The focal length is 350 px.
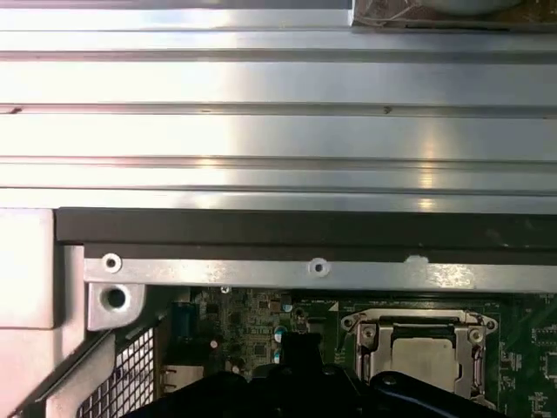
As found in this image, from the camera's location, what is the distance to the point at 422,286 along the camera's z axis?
0.08 meters

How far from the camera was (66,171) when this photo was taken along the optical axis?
0.840 ft

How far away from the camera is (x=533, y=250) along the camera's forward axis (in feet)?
0.26

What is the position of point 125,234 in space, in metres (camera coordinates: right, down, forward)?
(-0.036, 0.005, 0.083)

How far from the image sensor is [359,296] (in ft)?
0.74

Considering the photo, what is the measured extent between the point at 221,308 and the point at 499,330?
0.608ft

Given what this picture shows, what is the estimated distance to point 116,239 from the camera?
0.08 metres

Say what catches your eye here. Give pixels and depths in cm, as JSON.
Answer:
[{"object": "thin silver windowed cpu cover", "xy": [365, 334], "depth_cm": 22.4}, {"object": "chip", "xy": [423, 355], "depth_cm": 21.9}]

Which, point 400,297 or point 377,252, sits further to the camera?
point 400,297

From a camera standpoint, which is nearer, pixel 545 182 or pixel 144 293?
pixel 144 293

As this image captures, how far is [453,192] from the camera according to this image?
0.25m

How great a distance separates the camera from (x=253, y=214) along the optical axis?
0.267 ft

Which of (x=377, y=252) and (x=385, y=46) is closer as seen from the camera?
(x=377, y=252)

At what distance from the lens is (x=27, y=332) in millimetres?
86

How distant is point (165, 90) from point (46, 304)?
0.20 m

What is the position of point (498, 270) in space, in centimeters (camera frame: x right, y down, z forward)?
(5.2, 1.3, 8.0)

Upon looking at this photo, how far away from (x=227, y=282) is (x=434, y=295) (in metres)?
0.19

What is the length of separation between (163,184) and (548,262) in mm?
233
